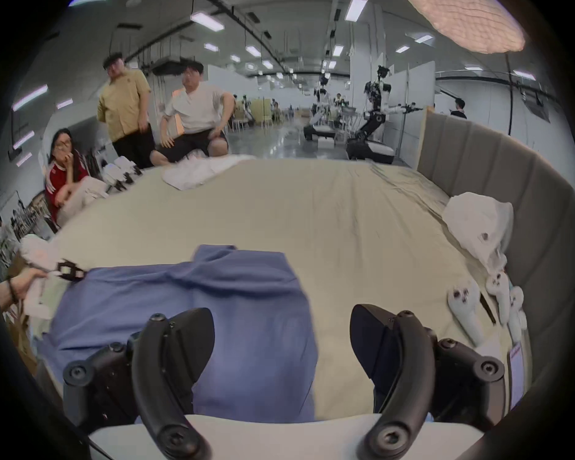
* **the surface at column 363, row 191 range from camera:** 54cm
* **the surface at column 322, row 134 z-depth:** 330cm
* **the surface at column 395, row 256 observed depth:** 32cm
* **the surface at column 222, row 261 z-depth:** 28cm
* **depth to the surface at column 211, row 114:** 115cm
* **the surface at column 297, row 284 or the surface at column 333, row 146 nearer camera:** The surface at column 297, row 284
